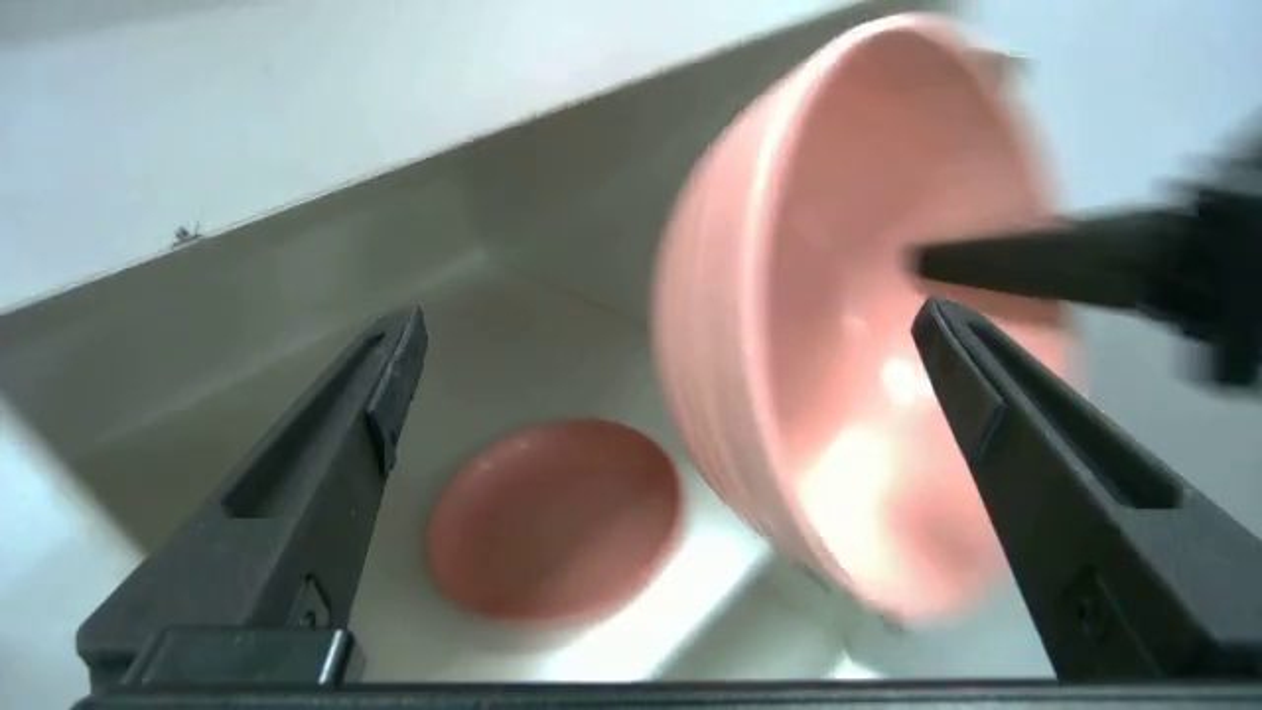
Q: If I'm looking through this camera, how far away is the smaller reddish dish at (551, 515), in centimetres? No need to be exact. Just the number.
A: 43
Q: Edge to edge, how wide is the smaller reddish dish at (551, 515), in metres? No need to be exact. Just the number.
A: 0.17
